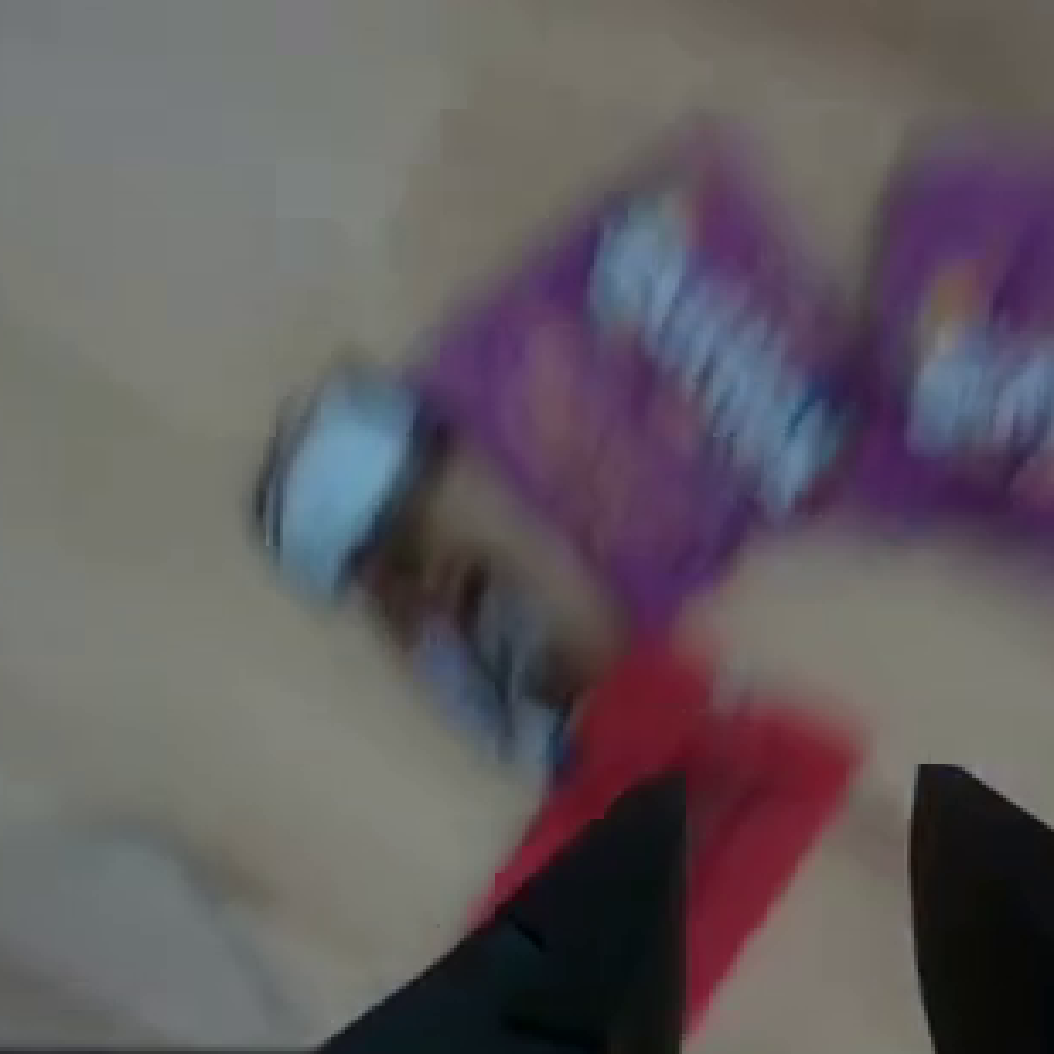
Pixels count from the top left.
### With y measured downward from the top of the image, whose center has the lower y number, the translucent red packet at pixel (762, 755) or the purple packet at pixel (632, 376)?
the purple packet

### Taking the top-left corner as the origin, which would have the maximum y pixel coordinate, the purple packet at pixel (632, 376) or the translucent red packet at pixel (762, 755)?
the translucent red packet

